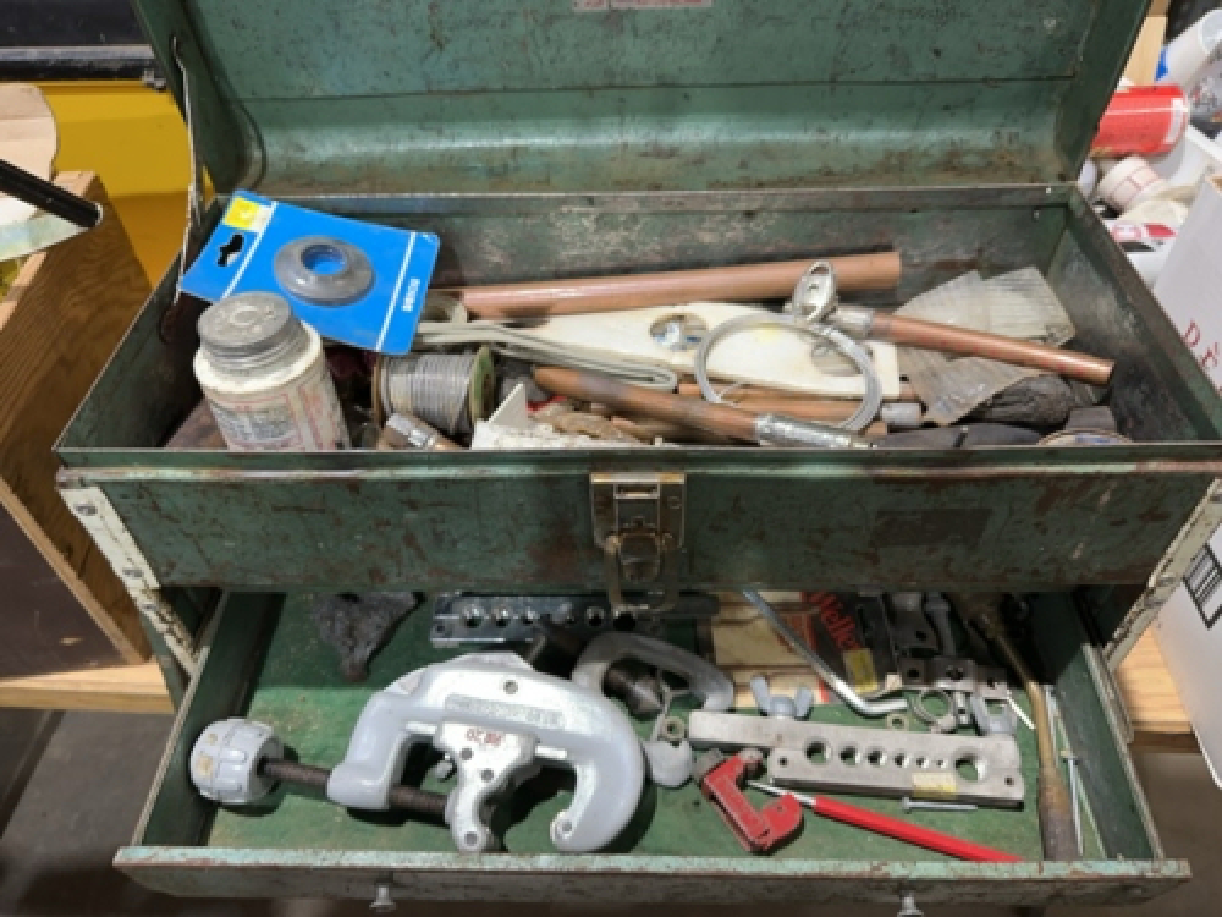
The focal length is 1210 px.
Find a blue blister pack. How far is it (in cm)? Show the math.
Location: (321, 270)
Endpoints: (208, 240), (424, 297)
Size in pixels = √((424 - 208)² + (297 - 240)²) = 223 px
Actual size ≈ 10.8 cm
Depth = focal length × actual size / size in pixels = 1210 × 10.8 / 223 = 58.6 cm
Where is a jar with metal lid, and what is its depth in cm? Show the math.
Location: (267, 377)
Endpoints: (218, 301), (314, 451)
Size in pixels = √((314 - 218)² + (451 - 301)²) = 178 px
Actual size ≈ 7.3 cm
Depth = focal length × actual size / size in pixels = 1210 × 7.3 / 178 = 49.6 cm
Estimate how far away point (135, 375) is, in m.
0.540
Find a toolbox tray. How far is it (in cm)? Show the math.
Location: (651, 844)
Endpoints: (160, 778), (1186, 866)
Size in pixels = √((1186 - 160)² + (866 - 778)²) = 1030 px
Actual size ≈ 45.6 cm
Depth = focal length × actual size / size in pixels = 1210 × 45.6 / 1030 = 53.6 cm
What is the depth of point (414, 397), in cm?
57.2
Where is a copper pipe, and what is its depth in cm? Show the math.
Location: (668, 287)
Endpoints: (438, 292), (898, 267)
Size in pixels = √((898 - 438)² + (292 - 267)²) = 461 px
Actual size ≈ 24.3 cm
Depth = focal length × actual size / size in pixels = 1210 × 24.3 / 461 = 63.8 cm
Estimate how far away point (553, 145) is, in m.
0.641
